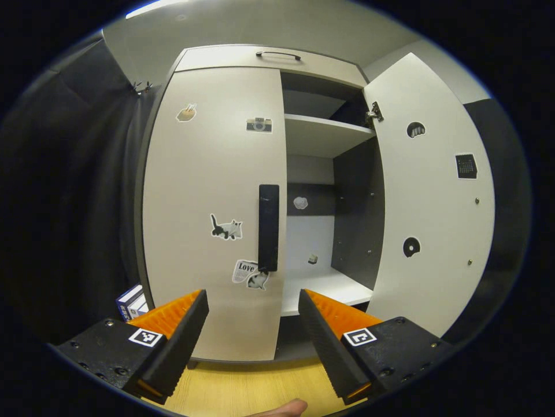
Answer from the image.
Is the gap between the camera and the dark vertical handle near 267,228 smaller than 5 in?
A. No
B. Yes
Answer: A
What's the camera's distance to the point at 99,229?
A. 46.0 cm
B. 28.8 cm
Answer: A
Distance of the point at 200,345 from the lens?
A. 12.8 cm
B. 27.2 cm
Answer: B
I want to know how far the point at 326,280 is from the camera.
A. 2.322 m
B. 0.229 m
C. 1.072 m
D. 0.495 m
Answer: D
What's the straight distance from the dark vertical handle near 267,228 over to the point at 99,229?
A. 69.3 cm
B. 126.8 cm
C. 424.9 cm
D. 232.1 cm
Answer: A
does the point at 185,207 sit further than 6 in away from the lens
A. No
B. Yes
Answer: B
